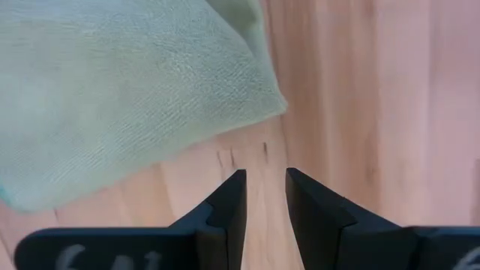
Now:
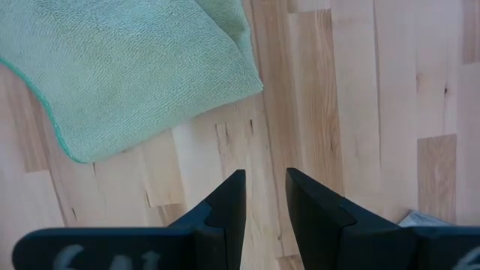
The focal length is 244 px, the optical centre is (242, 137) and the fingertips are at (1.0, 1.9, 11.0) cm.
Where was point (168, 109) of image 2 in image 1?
[150, 142]
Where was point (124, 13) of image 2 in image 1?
out of view
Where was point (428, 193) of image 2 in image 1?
out of view
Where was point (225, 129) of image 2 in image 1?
[231, 157]
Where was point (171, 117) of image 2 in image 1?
[155, 151]
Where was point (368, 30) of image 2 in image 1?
[421, 17]
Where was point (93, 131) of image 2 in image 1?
[44, 173]
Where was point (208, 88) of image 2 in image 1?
[208, 112]
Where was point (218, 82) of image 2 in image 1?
[223, 103]
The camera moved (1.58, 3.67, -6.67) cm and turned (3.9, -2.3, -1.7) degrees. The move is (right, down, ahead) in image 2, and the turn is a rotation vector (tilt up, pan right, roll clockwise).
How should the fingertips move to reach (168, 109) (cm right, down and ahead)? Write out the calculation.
Same point in image 1: (150, 142)
Lens distortion: small
Corrected for the turn = (150, 142) rotated by (-3.9, 2.3, 1.7) degrees = (160, 156)
Parallax in y = 156 - 109 = 47 px
Pixels from centre = 156 - 137 = 19 px
Depth = (focal length · move down - pixels from centre · move ahead) / parallax = (244 · 3.67 - 19 · (-6.67)) / 47 = (895.48 - (-126.73)) / 47 = 1022.21 / 47 = 21.7 cm
Right of the camera = (x - centre x) · depth / focal length = (168 - 242) · 21.7 / 244 = -6.6 cm
Down from the camera = (y - centre y) · depth / focal length = (109 - 137) · 21.7 / 244 = -2.5 cm
Offset = (right, down, depth) - fingertips = (-6.6, -2.5, 21.7) - (1.0, 1.9, 11.0) = (-7.6, -4.4, 10.7) cm
Between the fingers? no
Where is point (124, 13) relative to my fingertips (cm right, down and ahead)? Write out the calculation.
Same point in image 1: out of view, so can't triangulate
Depth ≈ 20.0 cm
Right of the camera ≈ -9.8 cm
Down from the camera ≈ -10.3 cm
Offset = (right, down, depth) - fingertips = (-9.8, -10.3, 20.0) - (1.0, 1.9, 11.0) = (-10.8, -12.2, 9.0) cm
Between the fingers? no
